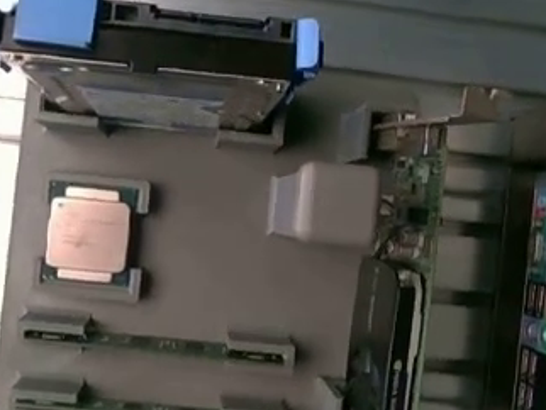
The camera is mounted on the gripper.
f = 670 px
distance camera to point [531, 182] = 38.3 cm
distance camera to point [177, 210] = 36.6 cm
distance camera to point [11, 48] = 21.4 cm
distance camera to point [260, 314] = 37.1 cm
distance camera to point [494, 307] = 39.2 cm
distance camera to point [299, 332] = 37.4 cm
